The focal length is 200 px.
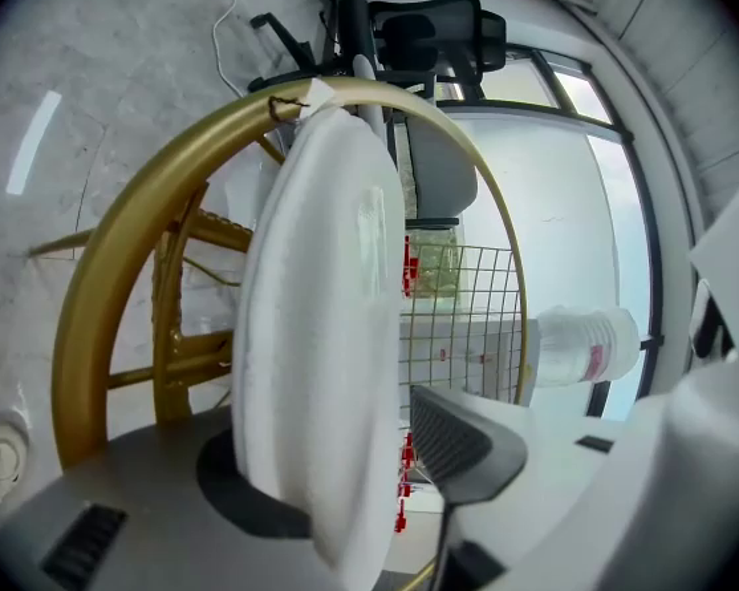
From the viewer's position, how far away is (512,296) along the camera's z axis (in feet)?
3.53

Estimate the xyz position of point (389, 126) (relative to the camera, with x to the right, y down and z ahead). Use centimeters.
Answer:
(14.9, -115.4, 111.7)

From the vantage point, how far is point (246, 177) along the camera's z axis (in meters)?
0.53

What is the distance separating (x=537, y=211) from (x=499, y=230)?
1.028ft

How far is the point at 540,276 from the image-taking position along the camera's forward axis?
102.6 centimetres

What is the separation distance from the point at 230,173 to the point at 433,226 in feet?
2.06

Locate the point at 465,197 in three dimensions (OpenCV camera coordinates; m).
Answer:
(0.382, -0.385, 0.703)

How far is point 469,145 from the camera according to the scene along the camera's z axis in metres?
0.17

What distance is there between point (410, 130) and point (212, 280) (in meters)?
0.85

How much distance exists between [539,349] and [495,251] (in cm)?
83.5

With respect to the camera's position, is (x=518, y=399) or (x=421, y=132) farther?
(x=421, y=132)

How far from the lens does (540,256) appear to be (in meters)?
1.02

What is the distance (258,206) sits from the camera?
0.60m

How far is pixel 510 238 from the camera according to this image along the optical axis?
0.30 metres

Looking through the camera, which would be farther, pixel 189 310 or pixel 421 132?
pixel 421 132

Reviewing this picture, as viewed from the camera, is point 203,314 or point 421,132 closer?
point 203,314

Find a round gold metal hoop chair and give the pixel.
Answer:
(92, 310)

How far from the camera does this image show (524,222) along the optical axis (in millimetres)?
1039
